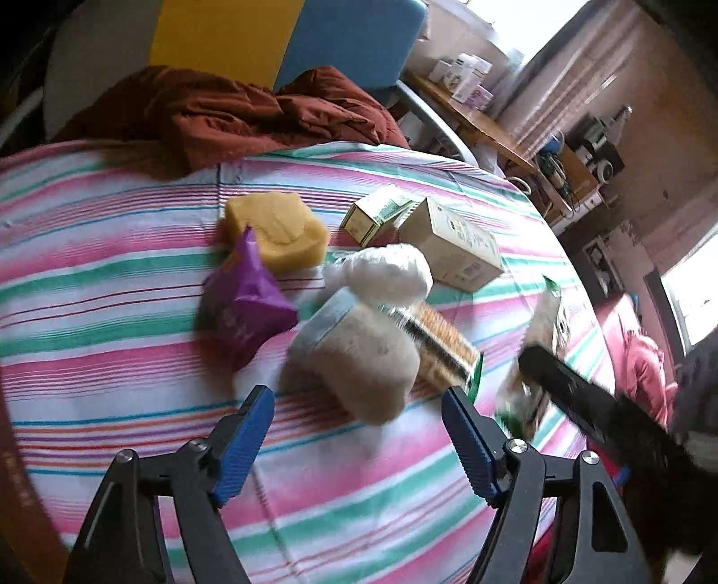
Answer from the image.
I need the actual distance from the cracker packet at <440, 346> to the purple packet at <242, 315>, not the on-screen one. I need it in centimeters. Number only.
14.5
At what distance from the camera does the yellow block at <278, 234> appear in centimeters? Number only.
16.6
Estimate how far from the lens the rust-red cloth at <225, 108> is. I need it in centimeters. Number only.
18.4
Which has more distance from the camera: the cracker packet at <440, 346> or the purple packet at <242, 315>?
cracker packet
